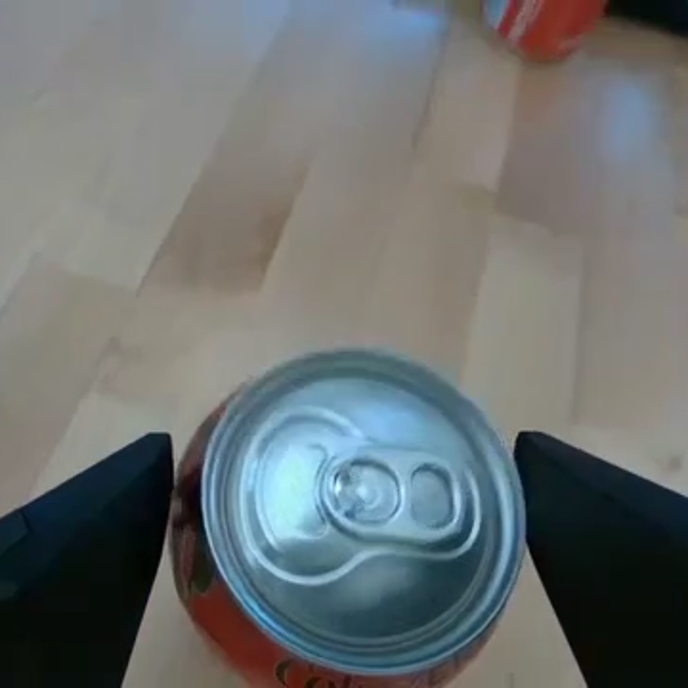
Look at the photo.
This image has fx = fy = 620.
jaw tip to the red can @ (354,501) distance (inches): 0.6
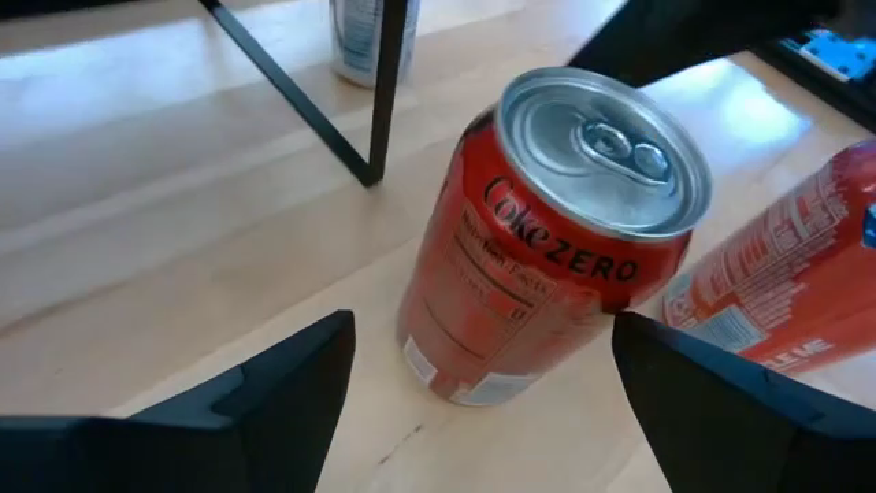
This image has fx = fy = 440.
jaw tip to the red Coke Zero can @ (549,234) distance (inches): 1.3
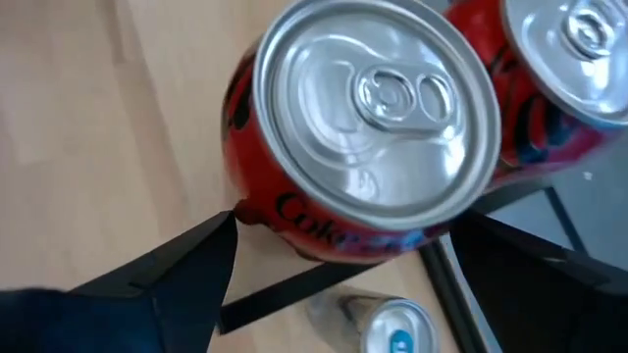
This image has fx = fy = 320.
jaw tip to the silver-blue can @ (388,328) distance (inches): 4.6
